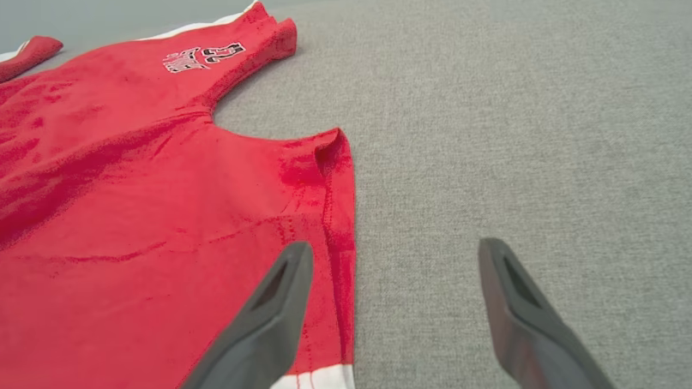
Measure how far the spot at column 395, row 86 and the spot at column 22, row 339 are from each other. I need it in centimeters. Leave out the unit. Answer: 23.4
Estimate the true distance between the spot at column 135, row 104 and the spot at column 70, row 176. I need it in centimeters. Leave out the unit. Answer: 8.0
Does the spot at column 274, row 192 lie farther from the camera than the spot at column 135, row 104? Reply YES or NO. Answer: NO
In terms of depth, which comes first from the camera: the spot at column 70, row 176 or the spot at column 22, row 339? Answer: spot at column 22, row 339
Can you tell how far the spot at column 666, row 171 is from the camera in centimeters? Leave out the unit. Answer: 17.7
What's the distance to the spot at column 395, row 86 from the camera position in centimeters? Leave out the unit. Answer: 26.8
